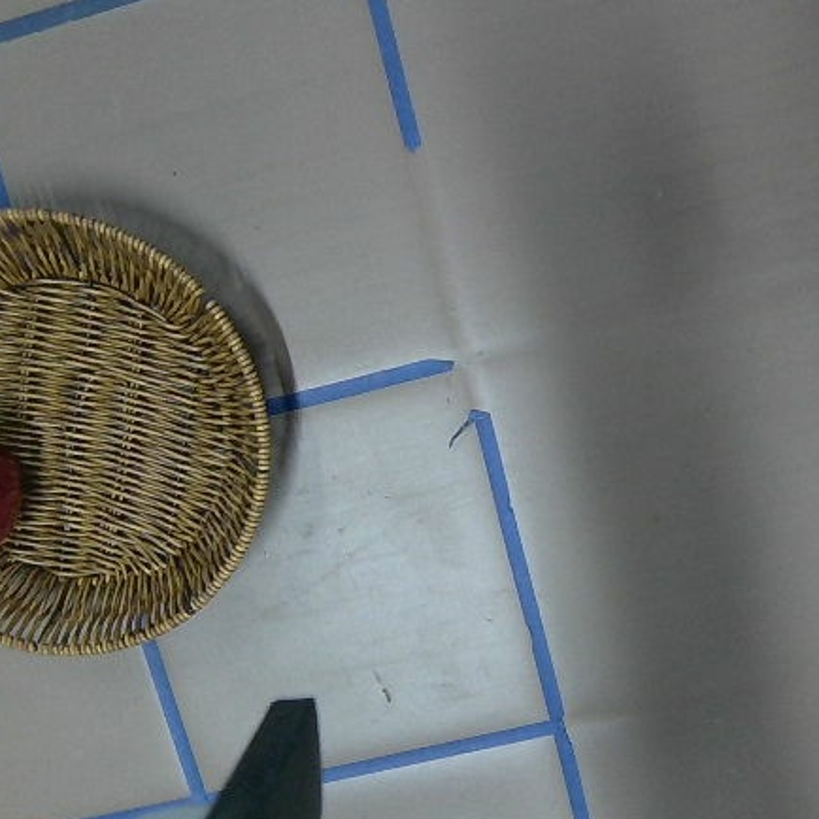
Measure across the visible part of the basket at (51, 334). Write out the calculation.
Actual span ≈ 24.5 cm
Opposite edges: (79, 217), (79, 653)
Apparent span = 653 − 217 = 436 px
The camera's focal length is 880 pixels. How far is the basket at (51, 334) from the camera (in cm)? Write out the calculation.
Distance = focal length × actual span / apparent span = 880 × 24.5 / 436 = 49.4 cm
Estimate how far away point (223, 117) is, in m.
0.476
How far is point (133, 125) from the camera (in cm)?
47.7
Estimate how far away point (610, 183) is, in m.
0.486
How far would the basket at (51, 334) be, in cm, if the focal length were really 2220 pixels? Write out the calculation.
Distance = focal length × actual span / apparent span = 2220 × 24.5 / 436 = 124.7 cm
